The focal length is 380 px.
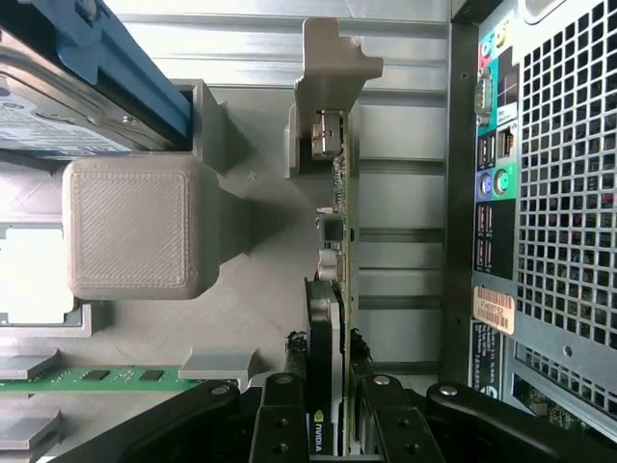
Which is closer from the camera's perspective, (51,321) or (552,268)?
(552,268)

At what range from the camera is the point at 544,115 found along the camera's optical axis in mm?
152

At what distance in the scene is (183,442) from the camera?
0.087m

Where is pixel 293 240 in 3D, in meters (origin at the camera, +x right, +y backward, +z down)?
(-0.008, -0.216, 0.003)

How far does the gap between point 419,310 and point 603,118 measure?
0.134m

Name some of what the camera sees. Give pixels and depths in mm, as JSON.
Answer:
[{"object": "gpu", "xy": [330, 319], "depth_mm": 133}]

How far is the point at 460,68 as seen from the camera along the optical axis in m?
0.202

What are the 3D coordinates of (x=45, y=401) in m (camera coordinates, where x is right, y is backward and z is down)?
(-0.148, -0.212, 0.094)

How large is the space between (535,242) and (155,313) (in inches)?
7.59

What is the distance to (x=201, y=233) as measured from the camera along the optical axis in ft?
0.259

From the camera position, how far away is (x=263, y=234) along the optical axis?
0.707ft

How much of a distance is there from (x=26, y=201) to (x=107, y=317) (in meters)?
0.078

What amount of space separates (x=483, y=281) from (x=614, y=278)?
3.15 inches

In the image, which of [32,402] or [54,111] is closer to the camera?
[54,111]

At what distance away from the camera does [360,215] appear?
8.73 inches

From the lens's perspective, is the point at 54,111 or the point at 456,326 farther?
the point at 456,326

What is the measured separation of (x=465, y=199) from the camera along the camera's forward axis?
205 millimetres

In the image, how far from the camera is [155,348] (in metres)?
0.214
